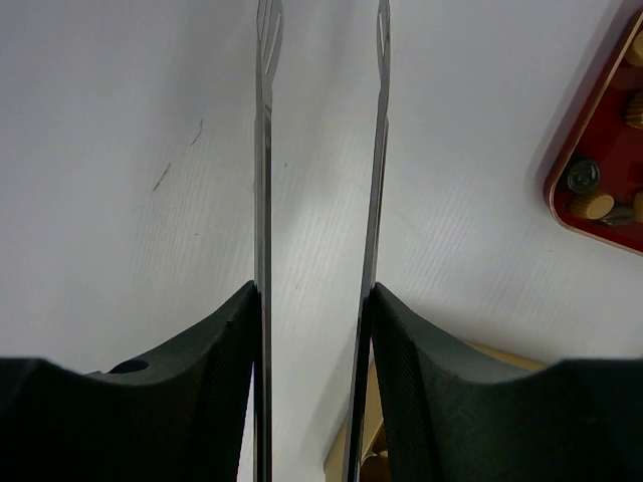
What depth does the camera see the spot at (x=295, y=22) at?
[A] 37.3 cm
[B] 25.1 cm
B
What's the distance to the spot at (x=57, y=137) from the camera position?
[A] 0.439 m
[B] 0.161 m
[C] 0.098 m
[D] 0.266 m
D
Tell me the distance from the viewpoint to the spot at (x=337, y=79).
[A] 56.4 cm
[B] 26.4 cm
B
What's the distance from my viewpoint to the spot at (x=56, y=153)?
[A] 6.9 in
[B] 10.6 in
B
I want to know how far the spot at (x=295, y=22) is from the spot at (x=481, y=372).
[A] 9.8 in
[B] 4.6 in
A
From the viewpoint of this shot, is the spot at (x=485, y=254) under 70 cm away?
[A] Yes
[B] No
A
